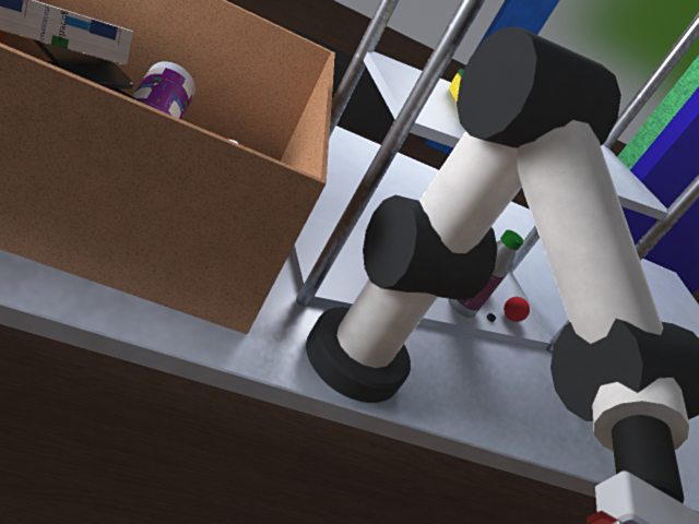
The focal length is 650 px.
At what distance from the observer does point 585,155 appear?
55.7 centimetres

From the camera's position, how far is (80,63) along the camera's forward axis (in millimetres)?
788

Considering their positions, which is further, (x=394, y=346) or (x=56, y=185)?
(x=394, y=346)

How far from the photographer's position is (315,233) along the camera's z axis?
3.136 feet

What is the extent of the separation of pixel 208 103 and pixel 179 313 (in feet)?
1.34

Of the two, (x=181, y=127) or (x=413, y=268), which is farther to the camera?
(x=413, y=268)

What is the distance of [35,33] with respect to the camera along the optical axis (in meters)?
0.70

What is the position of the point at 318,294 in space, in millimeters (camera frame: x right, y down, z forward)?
(-41, 42, 846)

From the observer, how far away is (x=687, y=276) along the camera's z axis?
76.44 inches

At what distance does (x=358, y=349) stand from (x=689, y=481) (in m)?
0.56

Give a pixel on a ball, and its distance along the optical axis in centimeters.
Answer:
(517,309), 99.4 centimeters

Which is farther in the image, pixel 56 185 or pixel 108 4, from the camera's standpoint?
pixel 108 4

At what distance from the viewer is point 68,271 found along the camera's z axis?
695 millimetres

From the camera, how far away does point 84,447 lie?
1.30m

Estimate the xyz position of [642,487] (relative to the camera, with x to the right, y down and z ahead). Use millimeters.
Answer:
(217, 167, 477)

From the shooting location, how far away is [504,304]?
105.0 cm

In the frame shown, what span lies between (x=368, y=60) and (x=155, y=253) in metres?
0.36

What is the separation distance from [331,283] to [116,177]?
0.34 m
